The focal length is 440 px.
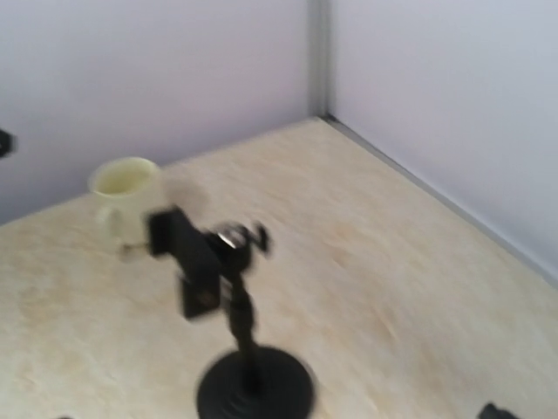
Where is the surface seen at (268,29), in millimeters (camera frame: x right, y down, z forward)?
(-12, -320, 756)

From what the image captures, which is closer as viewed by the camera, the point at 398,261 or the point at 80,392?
the point at 80,392

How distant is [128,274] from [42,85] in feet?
1.07

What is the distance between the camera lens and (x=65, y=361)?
448mm

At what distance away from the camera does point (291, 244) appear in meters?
0.58

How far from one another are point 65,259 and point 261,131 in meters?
0.45

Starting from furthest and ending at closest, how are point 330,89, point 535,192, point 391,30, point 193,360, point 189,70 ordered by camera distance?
1. point 330,89
2. point 189,70
3. point 391,30
4. point 535,192
5. point 193,360

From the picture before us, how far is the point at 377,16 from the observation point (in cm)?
66.1

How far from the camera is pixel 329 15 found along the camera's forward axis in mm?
770

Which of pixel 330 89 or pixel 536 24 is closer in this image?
pixel 536 24

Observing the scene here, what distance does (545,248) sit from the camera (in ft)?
1.70

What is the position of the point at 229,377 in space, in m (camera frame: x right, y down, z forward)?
(-0.043, 0.161, 0.412)

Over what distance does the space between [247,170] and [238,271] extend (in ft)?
1.50

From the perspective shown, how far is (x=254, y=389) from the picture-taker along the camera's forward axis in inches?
15.44

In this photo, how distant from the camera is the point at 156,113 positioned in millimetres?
738

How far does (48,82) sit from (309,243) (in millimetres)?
459

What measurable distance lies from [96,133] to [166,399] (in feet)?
1.53

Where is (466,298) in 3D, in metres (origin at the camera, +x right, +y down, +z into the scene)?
(0.223, 0.104, 0.489)

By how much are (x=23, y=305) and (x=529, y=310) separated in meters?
0.62

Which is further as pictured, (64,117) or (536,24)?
(64,117)

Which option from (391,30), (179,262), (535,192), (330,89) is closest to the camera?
(179,262)

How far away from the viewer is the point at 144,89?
2.311 ft

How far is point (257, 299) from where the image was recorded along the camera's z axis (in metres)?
0.51
